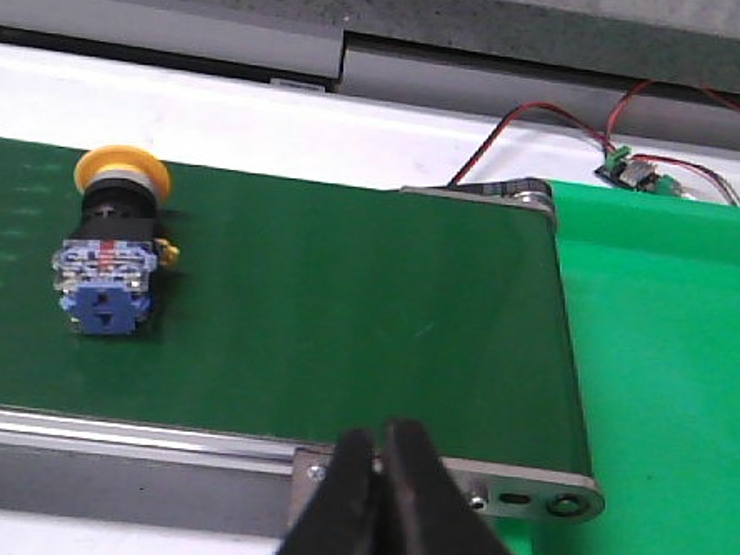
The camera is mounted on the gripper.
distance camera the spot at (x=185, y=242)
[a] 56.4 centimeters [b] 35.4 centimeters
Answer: [b] 35.4 centimeters
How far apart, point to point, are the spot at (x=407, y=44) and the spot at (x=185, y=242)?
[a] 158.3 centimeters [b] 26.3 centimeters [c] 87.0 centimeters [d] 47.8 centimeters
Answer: [b] 26.3 centimeters
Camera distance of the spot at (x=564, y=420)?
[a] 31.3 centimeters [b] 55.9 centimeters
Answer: [a] 31.3 centimeters
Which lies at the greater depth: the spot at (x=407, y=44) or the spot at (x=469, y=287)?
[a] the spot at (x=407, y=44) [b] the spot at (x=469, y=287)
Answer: [a] the spot at (x=407, y=44)
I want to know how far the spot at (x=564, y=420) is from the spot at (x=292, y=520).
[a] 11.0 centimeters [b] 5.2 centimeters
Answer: [a] 11.0 centimeters
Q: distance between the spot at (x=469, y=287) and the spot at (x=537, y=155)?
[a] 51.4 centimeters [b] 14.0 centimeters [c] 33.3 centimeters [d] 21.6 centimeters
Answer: [d] 21.6 centimeters
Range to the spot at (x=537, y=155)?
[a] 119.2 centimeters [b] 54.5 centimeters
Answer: [b] 54.5 centimeters
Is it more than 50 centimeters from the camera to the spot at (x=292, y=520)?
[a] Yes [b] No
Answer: [b] No
